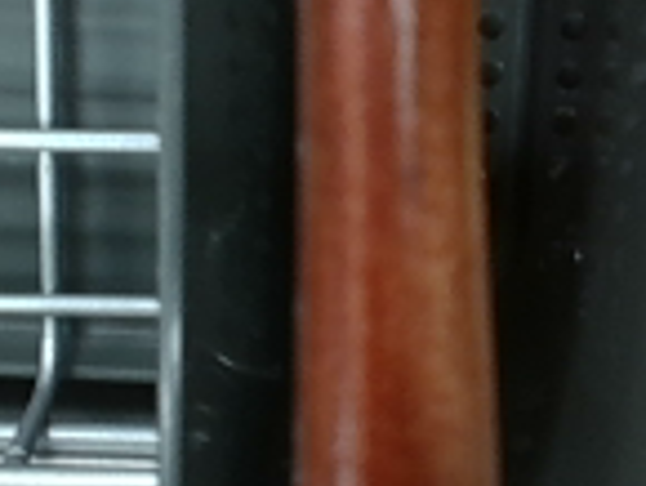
Report the point-to-point distance between point (599, 323) and point (126, 202). Measure in millimetres.
=> roughly 105 mm
Give me the range from the camera to point (492, 118). Measure in millimetres.
=> Estimated at 226 mm.
What's the distance between point (60, 354) and point (492, 118)? Measure in millimetres.
=> Best guess: 88 mm.
What's the camera depth reading for point (126, 202)? Measure in millimetres.
=> The depth is 247 mm.
Tell me how far into the scene point (135, 390) sits, measured from the camera. Measure in millimetres.
=> It's roughly 249 mm from the lens.
Tell me the distance from the viewpoint to point (554, 274). Measure in millimetres.
=> I'd estimate 197 mm.
